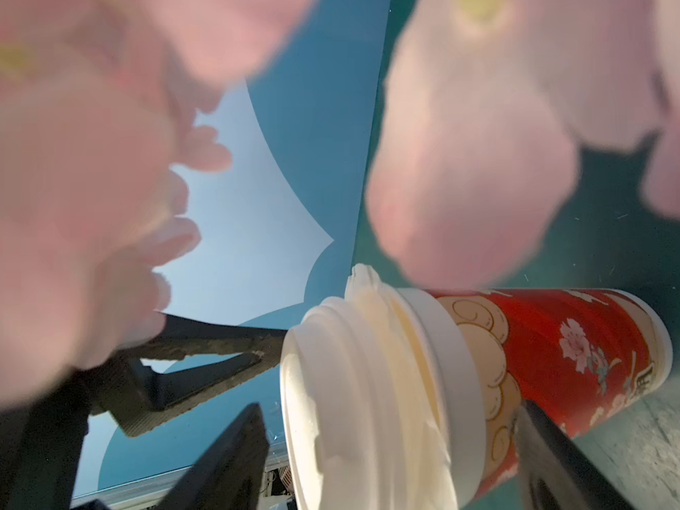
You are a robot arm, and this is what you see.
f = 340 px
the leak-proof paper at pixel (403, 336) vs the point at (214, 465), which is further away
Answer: leak-proof paper at pixel (403, 336)
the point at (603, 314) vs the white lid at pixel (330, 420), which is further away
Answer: point at (603, 314)
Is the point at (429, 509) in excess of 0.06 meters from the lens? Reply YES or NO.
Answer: YES
